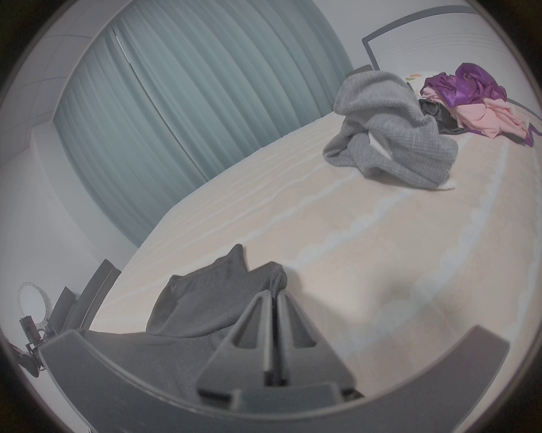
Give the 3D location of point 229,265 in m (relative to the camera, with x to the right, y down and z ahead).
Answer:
(-0.045, 0.054, 0.152)

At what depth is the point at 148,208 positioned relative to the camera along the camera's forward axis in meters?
1.44

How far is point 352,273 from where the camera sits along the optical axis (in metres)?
0.09

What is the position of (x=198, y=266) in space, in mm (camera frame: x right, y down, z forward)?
(-109, 75, 202)

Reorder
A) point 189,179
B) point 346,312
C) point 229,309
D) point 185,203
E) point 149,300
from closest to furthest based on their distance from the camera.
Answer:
1. point 346,312
2. point 229,309
3. point 149,300
4. point 185,203
5. point 189,179

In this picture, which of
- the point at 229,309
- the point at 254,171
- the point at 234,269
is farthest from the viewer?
the point at 254,171

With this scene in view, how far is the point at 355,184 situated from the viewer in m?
0.17

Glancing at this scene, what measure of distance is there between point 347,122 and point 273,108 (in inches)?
43.52

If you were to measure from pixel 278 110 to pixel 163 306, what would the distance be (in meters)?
1.34

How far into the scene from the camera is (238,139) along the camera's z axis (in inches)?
44.61

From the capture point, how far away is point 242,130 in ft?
3.60

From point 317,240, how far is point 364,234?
0.04 metres

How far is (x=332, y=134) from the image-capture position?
0.38 metres

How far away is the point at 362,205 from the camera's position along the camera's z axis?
13.6 centimetres

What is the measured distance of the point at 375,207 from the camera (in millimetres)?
125

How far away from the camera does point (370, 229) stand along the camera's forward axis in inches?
4.40

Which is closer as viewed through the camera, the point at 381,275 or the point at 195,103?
the point at 381,275

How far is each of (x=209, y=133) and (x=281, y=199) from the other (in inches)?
47.61

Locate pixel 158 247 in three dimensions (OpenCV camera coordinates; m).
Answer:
(-0.386, 0.105, 0.420)

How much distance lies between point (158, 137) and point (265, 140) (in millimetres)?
1001

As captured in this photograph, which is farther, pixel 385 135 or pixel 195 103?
pixel 195 103

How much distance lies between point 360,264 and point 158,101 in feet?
5.39

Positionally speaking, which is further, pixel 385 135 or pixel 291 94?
pixel 291 94
